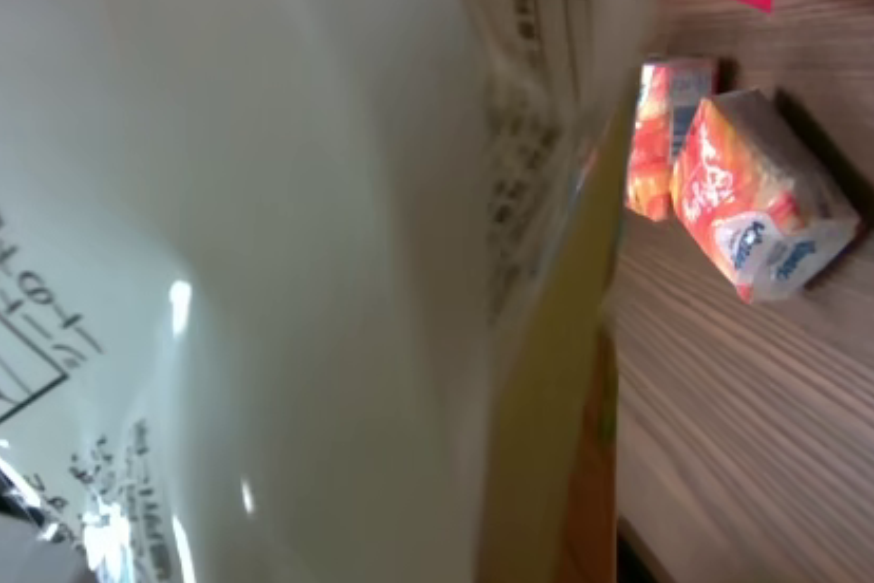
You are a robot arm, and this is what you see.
Tell me the distance from the camera to the snack bag at <767, 214>.
approx. 246mm
How long does the snack bag at <767, 214> measure from end to end?
approx. 75mm
